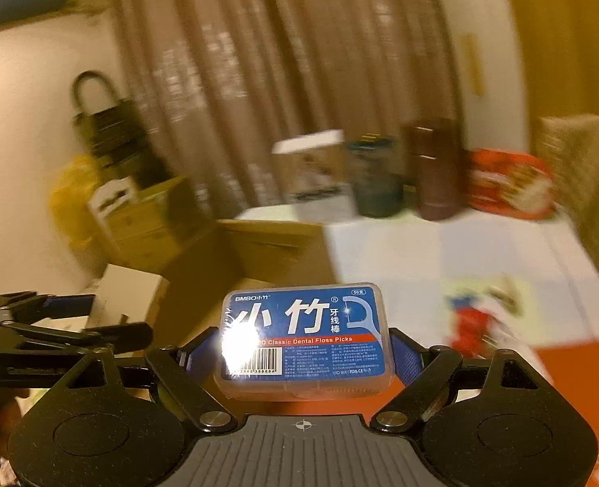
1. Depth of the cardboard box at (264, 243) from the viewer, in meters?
0.507 m.
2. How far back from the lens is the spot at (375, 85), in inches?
50.0 in.
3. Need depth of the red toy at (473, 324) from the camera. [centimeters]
31.1 cm.
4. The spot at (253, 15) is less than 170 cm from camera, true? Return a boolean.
True
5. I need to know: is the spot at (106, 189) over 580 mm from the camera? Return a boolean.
True
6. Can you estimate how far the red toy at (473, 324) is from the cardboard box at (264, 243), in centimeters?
34.7 cm.
